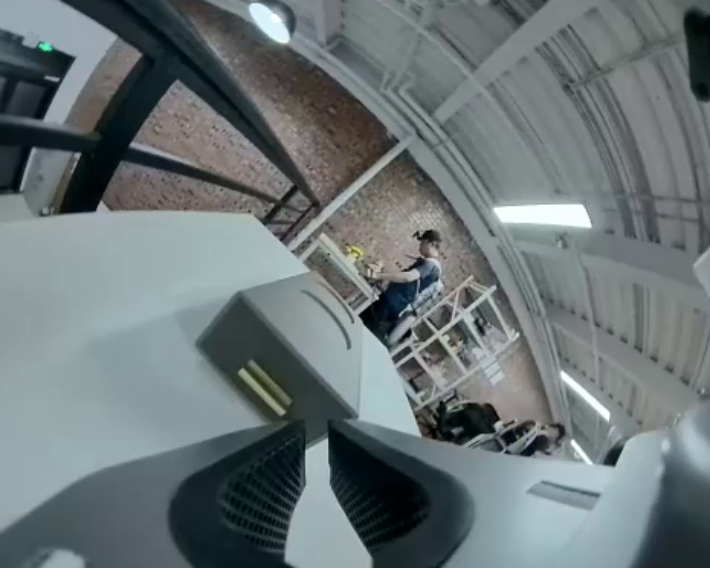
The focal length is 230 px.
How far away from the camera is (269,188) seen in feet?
9.44

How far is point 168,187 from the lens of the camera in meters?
2.63

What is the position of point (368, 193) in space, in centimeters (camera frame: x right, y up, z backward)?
(19.8, 120.1, -303.2)

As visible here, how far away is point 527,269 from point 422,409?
253.5 cm

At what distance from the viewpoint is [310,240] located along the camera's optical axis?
3050 mm

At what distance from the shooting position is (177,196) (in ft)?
8.82

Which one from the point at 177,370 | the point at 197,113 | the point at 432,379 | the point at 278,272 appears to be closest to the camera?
the point at 177,370

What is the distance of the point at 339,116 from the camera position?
9.032ft

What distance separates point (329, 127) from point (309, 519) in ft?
11.40

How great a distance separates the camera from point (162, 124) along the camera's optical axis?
2.36 m

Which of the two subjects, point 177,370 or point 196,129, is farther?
point 196,129

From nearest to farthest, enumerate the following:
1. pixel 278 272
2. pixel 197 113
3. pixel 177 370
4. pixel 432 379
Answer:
1. pixel 177 370
2. pixel 278 272
3. pixel 197 113
4. pixel 432 379

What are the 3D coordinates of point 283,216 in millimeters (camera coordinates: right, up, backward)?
(-906, 898, -2878)

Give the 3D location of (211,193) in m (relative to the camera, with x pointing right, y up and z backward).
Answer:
(-1.932, 1.320, -2.767)

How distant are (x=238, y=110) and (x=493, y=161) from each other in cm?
315.3

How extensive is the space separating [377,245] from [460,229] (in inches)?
48.02

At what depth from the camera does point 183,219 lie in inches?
11.02

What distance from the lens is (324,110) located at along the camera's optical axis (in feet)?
8.88

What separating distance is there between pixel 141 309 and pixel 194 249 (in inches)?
5.62

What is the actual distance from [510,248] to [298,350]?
353.8 centimetres

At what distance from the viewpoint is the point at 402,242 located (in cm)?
324.7

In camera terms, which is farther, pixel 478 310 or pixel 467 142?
pixel 478 310
